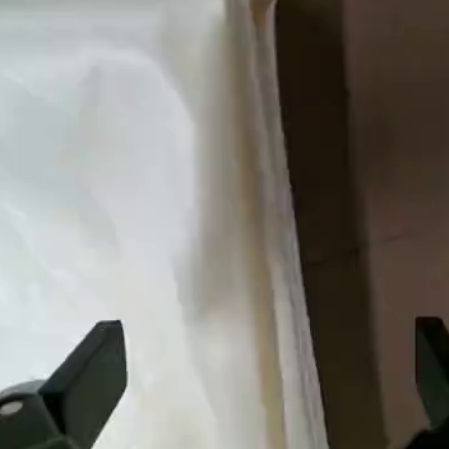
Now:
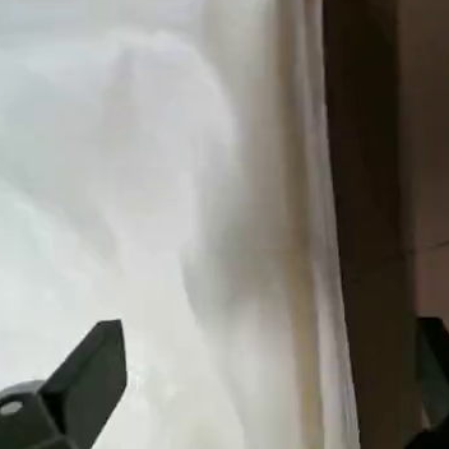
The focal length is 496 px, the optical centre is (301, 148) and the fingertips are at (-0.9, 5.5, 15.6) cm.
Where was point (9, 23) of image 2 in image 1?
out of view
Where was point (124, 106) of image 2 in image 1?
[96, 114]
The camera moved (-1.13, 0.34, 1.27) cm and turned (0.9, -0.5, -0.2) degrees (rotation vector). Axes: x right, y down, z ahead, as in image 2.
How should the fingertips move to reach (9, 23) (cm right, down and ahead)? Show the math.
Same point in image 1: out of view, so can't triangulate
Depth ≈ 13.6 cm
Right of the camera = (x − centre x) × depth / focal length = (9 − 301) × 13.6 / 496 = -8.0 cm
Down from the camera = (y − centre y) × depth / focal length = (23 − 148) × 13.6 / 496 = -3.4 cm
Offset = (right, down, depth) − fingertips = (-8.0, -3.4, 13.6) − (-0.9, 5.5, 15.6) = (-7.1, -8.9, -2.0) cm
Between the fingers? no
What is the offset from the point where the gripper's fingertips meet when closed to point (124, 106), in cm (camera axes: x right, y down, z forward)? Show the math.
Same point in image 1: (96, 114)
Lens distortion: small
With the camera's turn undone = (96, 114) rotated by (-0.9, 0.5, 0.2) degrees = (101, 121)
Shift in x = 101 − 124 = -23 px
Pixels from centre = 101 − 301 = -200 px
Depth = (focal length × move right − pixels from centre × move ahead) / shift = (496 × (-1.13) − (-200) × 1.27) / (-23) = (-560.48 − (-254)) / (-23) = -306.48 / (-23) = 13.3 cm
Right of the camera = (x − centre x) × depth / focal length = (124 − 301) × 13.3 / 496 = -4.7 cm
Down from the camera = (y − centre y) × depth / focal length = (106 − 148) × 13.3 / 496 = -1.1 cm
Offset = (right, down, depth) − fingertips = (-4.7, -1.1, 13.3) − (-0.9, 5.5, 15.6) = (-3.8, -6.6, -2.3) cm
Between the fingers? no
